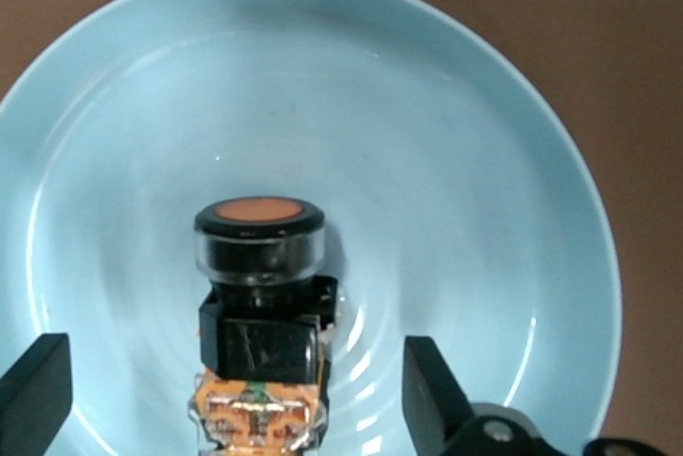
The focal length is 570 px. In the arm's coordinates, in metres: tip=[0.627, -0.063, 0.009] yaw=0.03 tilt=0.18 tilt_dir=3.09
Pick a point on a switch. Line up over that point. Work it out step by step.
Switch: at (258, 335)
Where the gripper would land: (237, 366)
Offset right in the picture ≈ 0.010 m
Offset up in the picture ≈ 0.017 m
Picture right, in the arm's axes = (cos(yaw), sin(yaw)) = (cos(0.03), sin(0.03)) = (1.000, 0.030)
Picture up, in the arm's axes = (-sin(yaw), cos(yaw)) = (-0.030, 1.000)
Move = offset right * picture right + offset up * picture up = 0.010 * (1.000, 0.030) + 0.017 * (-0.030, 1.000) = (0.009, 0.017) m
New position = tip + move = (0.627, -0.063) + (0.009, 0.017) = (0.636, -0.046) m
Length of the move = sqrt(0.009^2 + 0.017^2) = 0.019 m
Lined up before the move (within 0.02 m)? 0.019 < 0.02, so yes
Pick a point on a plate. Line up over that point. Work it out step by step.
Plate: at (93, 117)
Where the gripper would land: (237, 366)
Offset right in the picture ≈ -0.044 m
Offset up in the picture ≈ 0.073 m
Picture right, in the arm's axes = (cos(yaw), sin(yaw)) = (cos(0.03), sin(0.03)) = (1.000, 0.030)
Picture up, in the arm's axes = (-sin(yaw), cos(yaw)) = (-0.030, 1.000)
Move = offset right * picture right + offset up * picture up = -0.044 * (1.000, 0.030) + 0.073 * (-0.030, 1.000) = (-0.046, 0.072) m
New position = tip + move = (0.627, -0.063) + (-0.046, 0.072) = (0.581, 0.009) m
Length of the move = sqrt((-0.046)^2 + 0.072^2) = 0.085 m
Lined up before the move (within 0.02 m)? 0.085 >= 0.02, so no
